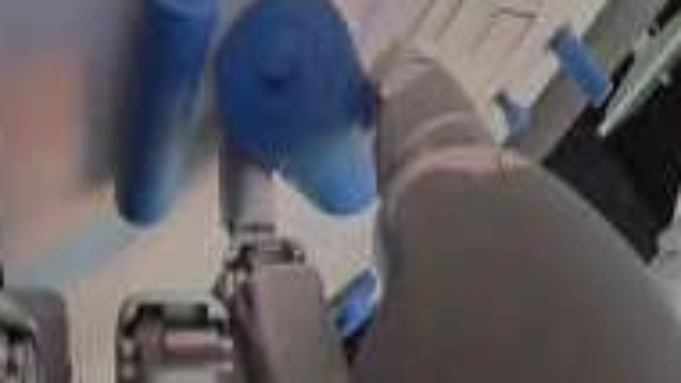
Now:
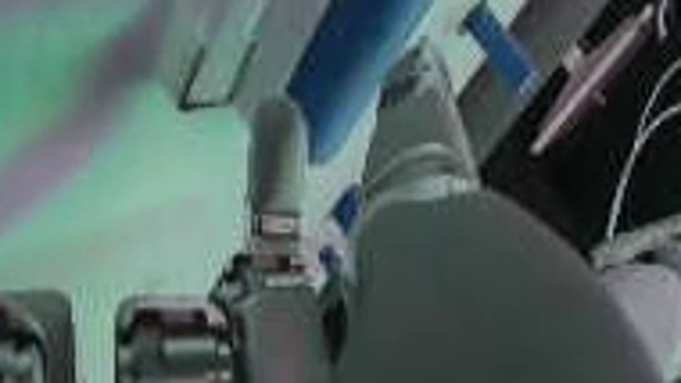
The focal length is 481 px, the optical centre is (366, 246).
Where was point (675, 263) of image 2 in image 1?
out of view
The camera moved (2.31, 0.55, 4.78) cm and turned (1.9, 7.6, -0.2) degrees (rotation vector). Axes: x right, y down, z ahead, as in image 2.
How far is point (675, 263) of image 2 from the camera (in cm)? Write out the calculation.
In image 1: out of view, so can't triangulate
Depth by eye ~ 34.6 cm
